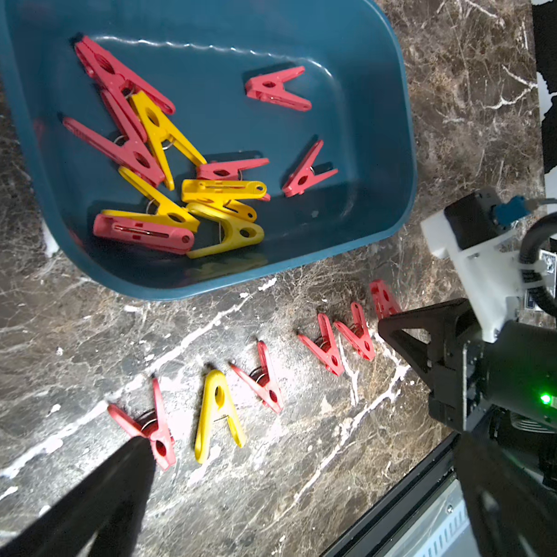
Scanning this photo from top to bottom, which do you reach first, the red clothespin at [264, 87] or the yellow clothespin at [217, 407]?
The red clothespin

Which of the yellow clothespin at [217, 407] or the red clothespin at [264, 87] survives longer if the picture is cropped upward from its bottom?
The red clothespin

